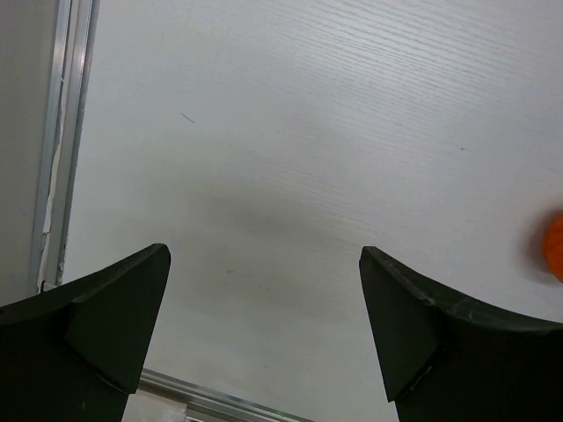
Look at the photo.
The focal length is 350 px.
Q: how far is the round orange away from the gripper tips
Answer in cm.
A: It's 24.1 centimeters.
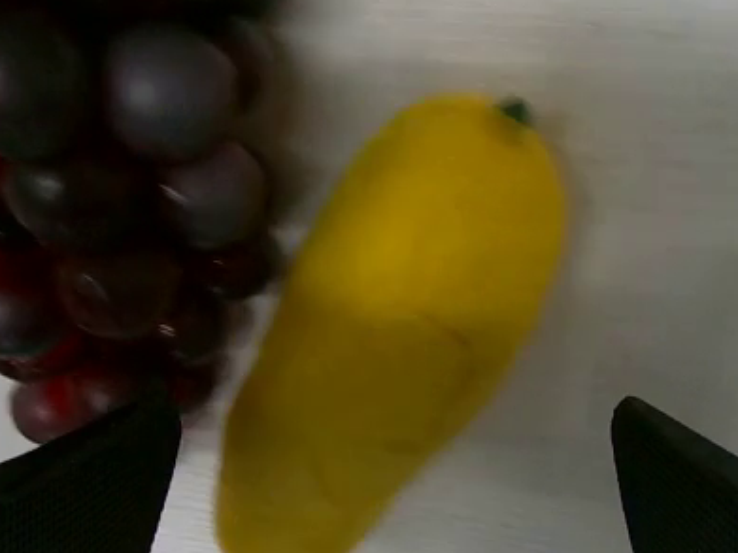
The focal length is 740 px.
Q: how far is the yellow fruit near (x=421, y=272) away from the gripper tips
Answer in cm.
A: It's 3.6 centimeters.
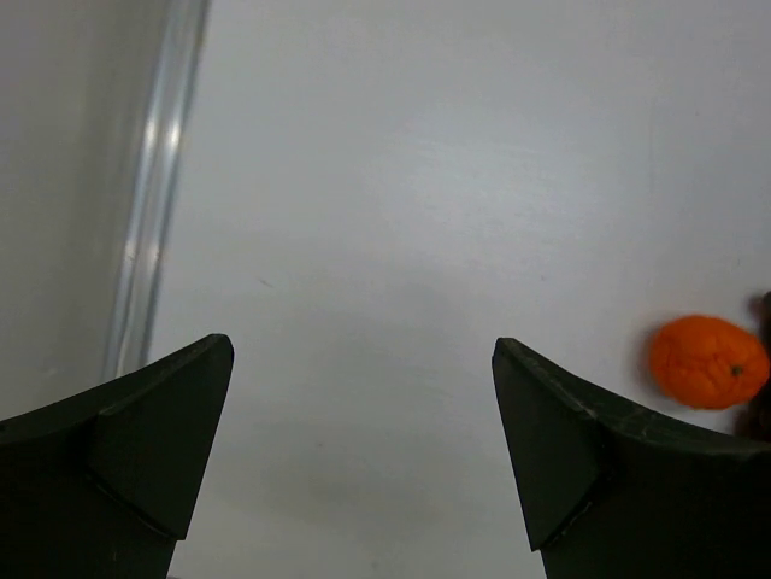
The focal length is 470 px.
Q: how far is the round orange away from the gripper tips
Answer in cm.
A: It's 26.7 centimeters.
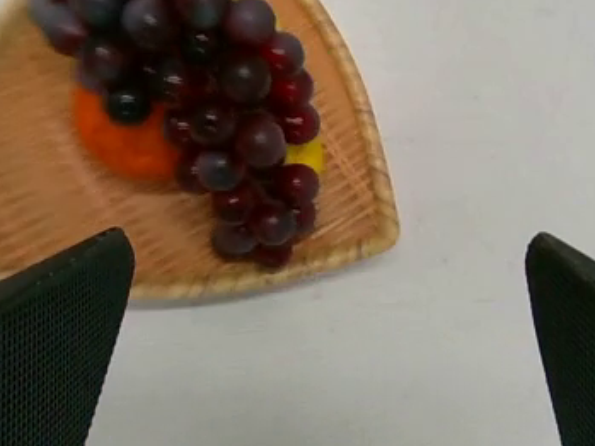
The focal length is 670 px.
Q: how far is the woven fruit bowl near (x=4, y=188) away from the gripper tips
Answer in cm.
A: It's 24.4 centimeters.
